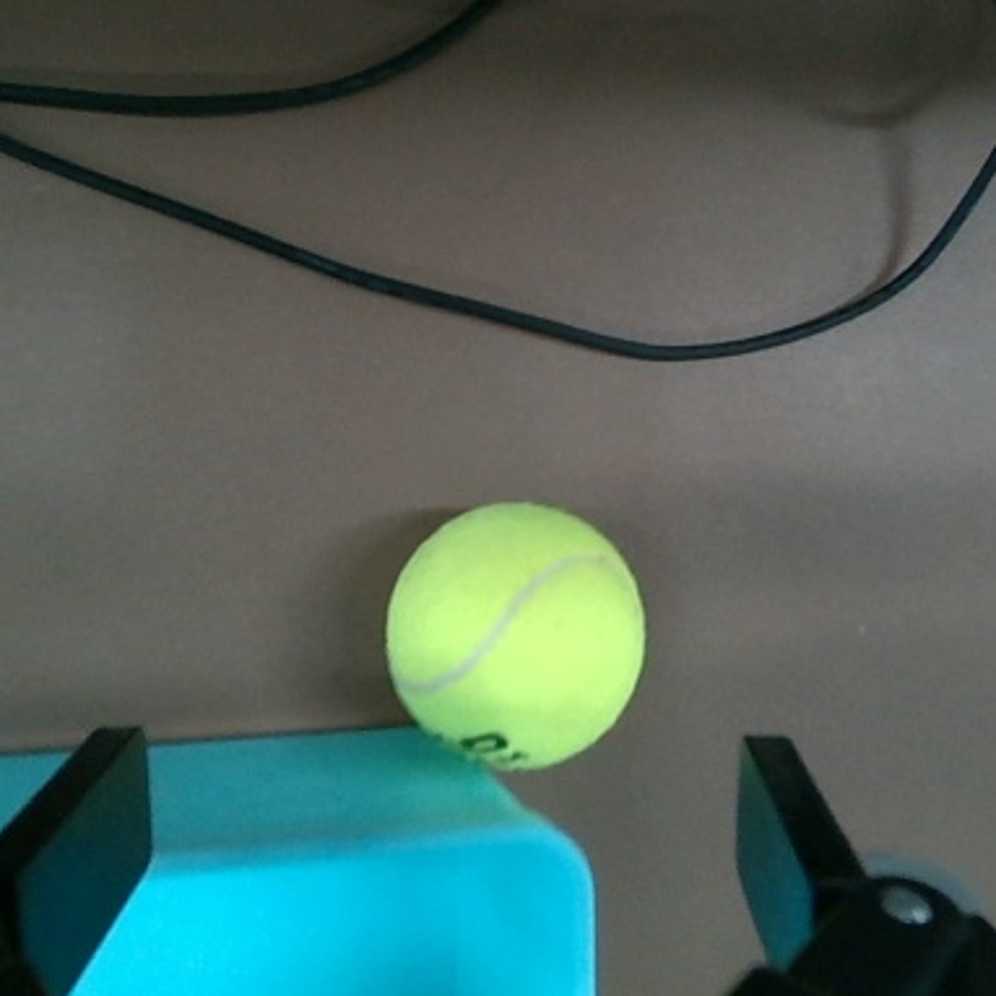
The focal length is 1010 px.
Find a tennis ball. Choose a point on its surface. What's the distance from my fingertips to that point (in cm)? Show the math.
Where the fingertips would meet: pixel (452, 757), depth ≈ 16.4 cm
Tennis ball: pixel (516, 622), depth ≈ 24.2 cm
Forward = object depth − fingertip depth = 24.2 − 16.4 = 7.8 cm
Right of the fingertips ≈ 1.0 cm
Down from the fingertips ≈ -0.4 cm
Total distance = √(forward² + right² + down²) = √(7.8² + 1.0² + (-0.4)²) = 7.9 cm
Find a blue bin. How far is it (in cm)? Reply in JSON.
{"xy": [243, 914], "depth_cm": 27.1}
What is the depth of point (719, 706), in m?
0.307
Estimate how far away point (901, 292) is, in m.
0.329
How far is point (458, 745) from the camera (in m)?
0.250
